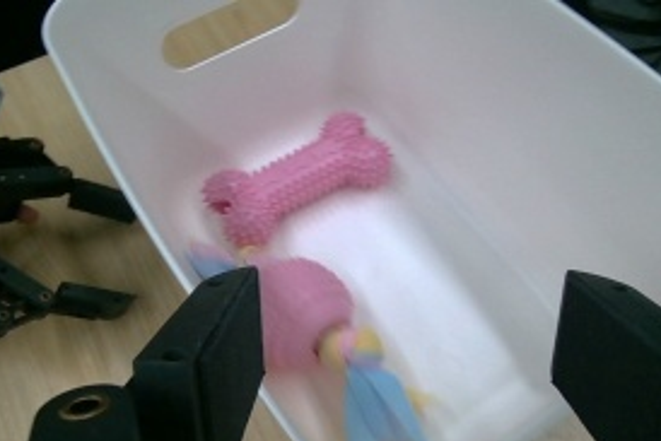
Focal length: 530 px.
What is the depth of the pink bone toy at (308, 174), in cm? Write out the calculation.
Real size ≈ 11.2 cm
Opposite edges: (221, 219), (380, 139)
Apparent size = sqrt((380 - 221)^2 + (219 - 139)^2) = 178 px
Distance from the camera = focal length * real size / apparent size = 530 * 11.2 / 178 = 33.3 cm
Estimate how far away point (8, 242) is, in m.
0.346
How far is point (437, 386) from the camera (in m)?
0.286
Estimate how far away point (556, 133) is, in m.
0.247
